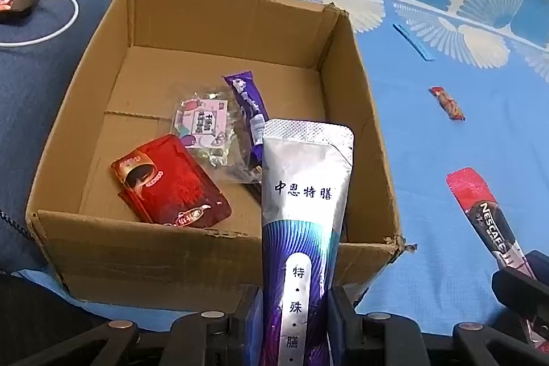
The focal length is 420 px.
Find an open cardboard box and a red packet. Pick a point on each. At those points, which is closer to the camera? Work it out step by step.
Open cardboard box: pixel (354, 87), depth ~ 44.4 cm
Red packet: pixel (172, 184), depth ~ 38.3 cm
Depths: 38.3 < 44.4
Closer to the camera: red packet
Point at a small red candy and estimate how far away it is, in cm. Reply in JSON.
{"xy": [448, 102], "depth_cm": 63.3}
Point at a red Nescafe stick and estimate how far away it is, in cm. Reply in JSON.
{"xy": [490, 223], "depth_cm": 19.2}
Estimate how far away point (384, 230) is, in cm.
33.4
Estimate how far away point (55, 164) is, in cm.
29.7
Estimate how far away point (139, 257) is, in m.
0.29
